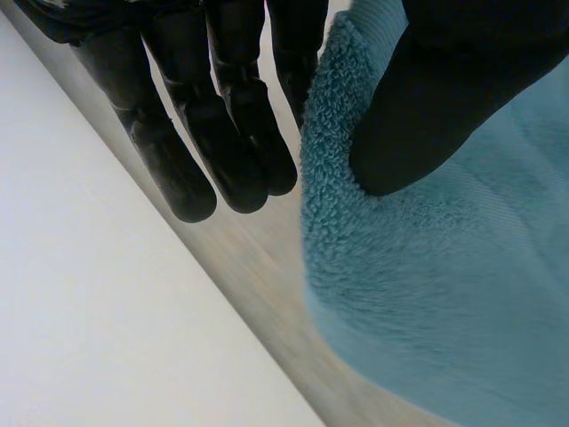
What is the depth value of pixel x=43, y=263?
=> 51.5 centimeters.
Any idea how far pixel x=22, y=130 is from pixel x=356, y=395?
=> 75.5 centimeters.
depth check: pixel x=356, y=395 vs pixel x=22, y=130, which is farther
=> Pixel x=22, y=130.
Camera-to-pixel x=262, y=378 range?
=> 53.1 centimeters.
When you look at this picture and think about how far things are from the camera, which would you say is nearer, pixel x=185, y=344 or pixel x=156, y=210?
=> Pixel x=185, y=344.
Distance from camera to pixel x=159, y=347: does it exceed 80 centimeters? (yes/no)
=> No.
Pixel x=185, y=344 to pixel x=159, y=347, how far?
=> 3.7 centimeters.
